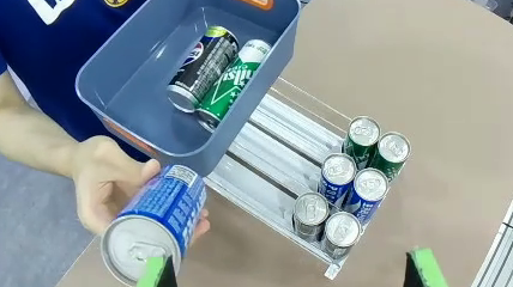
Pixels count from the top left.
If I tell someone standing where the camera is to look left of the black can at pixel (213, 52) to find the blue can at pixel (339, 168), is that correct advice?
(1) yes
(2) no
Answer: (2) no
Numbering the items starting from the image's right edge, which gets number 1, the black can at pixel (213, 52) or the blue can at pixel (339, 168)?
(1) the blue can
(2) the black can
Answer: (1) the blue can
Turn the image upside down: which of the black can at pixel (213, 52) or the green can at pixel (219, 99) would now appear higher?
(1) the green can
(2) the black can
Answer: (1) the green can
